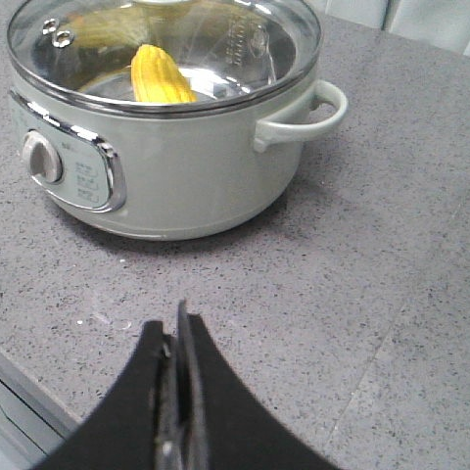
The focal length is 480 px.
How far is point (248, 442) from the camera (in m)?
0.067
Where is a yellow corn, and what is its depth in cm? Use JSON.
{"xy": [159, 82], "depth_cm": 40.4}
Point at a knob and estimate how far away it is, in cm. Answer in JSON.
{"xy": [41, 157], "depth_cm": 34.5}
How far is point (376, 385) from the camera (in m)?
0.319
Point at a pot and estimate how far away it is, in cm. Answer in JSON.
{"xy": [152, 170], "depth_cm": 32.2}
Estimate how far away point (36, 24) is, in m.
0.396
